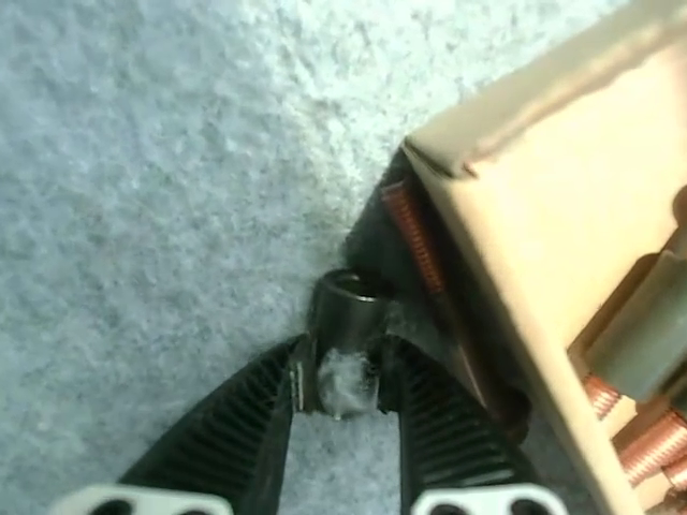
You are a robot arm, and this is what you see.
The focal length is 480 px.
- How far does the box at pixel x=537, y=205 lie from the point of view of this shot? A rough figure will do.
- 0.11 m
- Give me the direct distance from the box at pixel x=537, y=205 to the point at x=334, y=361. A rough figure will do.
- 0.06 m
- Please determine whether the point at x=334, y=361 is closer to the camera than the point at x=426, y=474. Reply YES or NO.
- NO
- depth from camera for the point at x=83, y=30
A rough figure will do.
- 0.10 m
